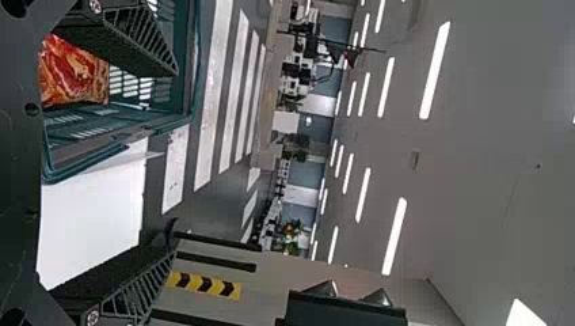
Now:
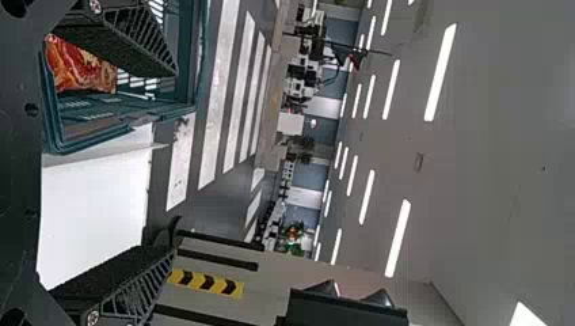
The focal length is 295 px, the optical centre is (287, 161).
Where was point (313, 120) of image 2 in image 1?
[308, 117]
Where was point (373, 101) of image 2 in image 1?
[368, 98]
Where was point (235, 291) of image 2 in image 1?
[233, 292]
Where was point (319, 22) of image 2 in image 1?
[313, 19]
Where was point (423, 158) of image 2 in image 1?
[419, 156]
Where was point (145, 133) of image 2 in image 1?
[139, 145]
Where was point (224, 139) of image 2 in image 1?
[219, 140]
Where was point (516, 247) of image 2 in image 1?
[511, 244]
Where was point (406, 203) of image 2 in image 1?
[402, 201]
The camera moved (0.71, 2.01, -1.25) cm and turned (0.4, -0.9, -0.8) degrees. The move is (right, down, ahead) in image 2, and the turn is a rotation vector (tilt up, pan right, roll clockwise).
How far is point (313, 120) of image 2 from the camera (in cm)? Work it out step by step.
In image 1: (308, 117)
Lens distortion: small
Without the rotation = (308, 117) rotated by (-0.4, 0.9, 0.8) degrees = (313, 119)
Parallax in y = 119 − 120 = -1 px, too small to triangulate
Depth ≈ 1401.4 cm
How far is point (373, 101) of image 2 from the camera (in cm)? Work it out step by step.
In image 1: (368, 98)
Lens distortion: small
Without the rotation = (368, 98) rotated by (-0.4, 0.9, 0.8) degrees = (374, 101)
Parallax in x = 374 − 373 = 1 px, too small to triangulate
Depth ≈ 786.8 cm
